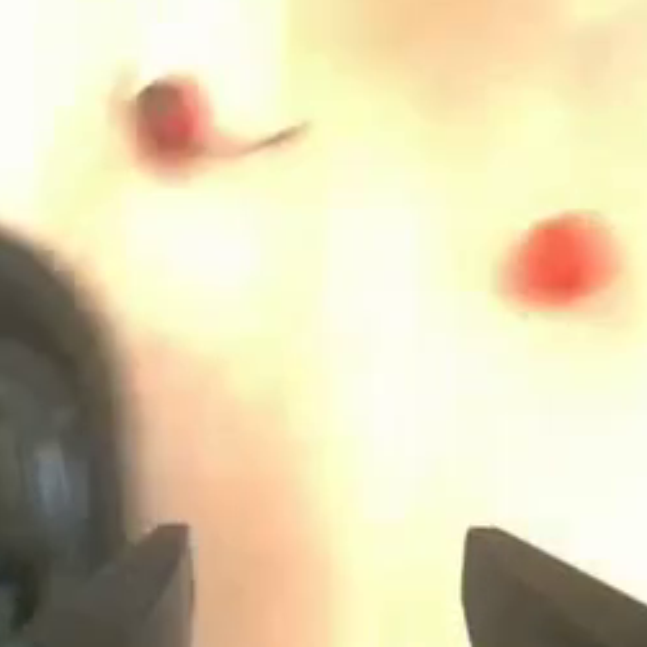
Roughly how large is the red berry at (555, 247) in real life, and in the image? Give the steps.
Physical span ≈ 2.7 cm
Edge pixels: (542, 221), (580, 297)
Apparent span = √((580 - 542)² + (297 - 221)²) = 85 px
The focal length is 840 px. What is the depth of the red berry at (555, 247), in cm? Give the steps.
Depth = focal length × physical span / apparent span = 840 × 2.7 / 85 = 26.7 cm
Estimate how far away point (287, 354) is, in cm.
26.6
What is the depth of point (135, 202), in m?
0.270
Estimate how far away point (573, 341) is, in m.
0.265
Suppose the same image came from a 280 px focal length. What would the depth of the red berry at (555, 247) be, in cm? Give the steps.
Depth = focal length × physical span / apparent span = 280 × 2.7 / 85 = 8.9 cm
